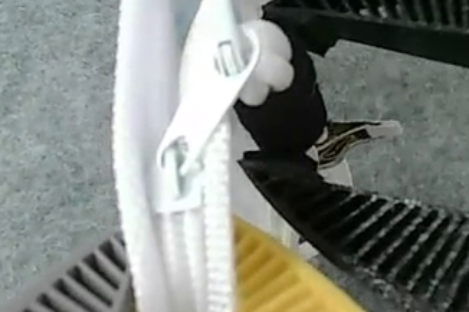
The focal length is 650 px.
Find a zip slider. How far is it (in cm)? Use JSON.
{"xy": [222, 78], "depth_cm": 10.6}
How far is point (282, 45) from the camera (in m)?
0.123
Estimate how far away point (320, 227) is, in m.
0.131
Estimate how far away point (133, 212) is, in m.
0.100
